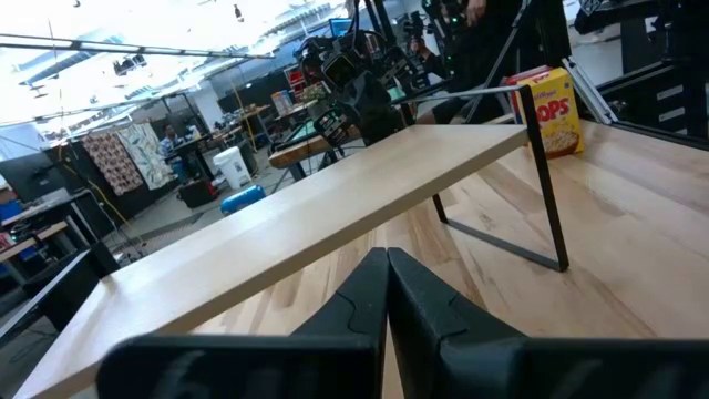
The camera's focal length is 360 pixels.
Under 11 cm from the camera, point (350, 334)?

Yep.

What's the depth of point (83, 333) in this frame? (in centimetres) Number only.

26

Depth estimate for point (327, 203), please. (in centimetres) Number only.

32

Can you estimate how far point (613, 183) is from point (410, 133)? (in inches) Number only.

10

